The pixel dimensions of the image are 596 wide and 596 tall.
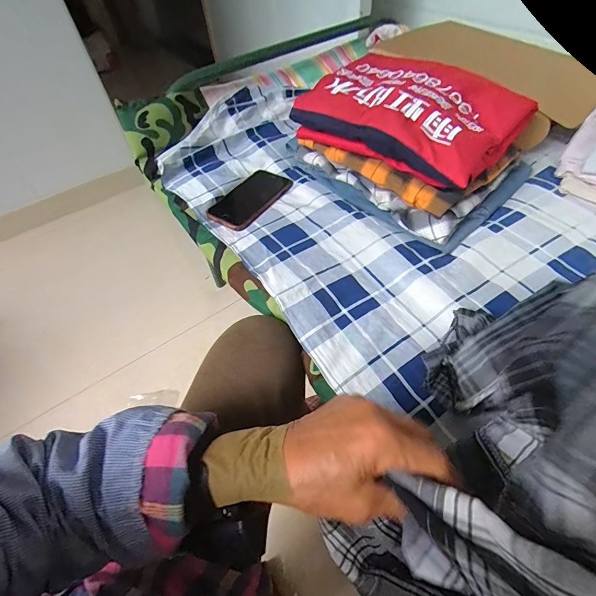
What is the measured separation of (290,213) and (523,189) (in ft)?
1.348

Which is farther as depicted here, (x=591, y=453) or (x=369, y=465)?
(x=369, y=465)

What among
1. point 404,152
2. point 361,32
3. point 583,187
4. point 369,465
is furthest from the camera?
point 361,32

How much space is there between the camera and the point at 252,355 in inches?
15.80

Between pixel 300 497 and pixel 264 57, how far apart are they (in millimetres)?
967

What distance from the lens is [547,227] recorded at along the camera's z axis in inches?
20.97

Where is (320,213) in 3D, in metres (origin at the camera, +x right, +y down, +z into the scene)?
(0.039, -0.146, 0.592)

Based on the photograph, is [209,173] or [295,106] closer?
[295,106]

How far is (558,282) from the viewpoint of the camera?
0.286 meters

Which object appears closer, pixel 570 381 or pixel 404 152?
pixel 570 381

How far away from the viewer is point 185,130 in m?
0.737

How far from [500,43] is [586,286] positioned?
0.753 m

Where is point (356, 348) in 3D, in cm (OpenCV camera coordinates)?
(7.3, 6.3, 42.3)

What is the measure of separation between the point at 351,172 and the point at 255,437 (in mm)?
472

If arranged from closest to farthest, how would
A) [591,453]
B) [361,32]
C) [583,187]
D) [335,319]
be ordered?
[591,453], [335,319], [583,187], [361,32]

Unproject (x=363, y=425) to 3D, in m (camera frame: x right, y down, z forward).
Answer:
(0.045, 0.087, 0.233)

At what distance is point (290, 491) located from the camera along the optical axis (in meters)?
0.231

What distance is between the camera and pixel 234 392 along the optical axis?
39.8 cm

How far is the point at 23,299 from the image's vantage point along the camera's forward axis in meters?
1.311

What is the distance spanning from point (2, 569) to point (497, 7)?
150.9 cm

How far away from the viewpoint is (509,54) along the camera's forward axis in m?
0.731

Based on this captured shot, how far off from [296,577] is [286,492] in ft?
1.982

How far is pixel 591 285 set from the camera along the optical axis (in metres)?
0.254
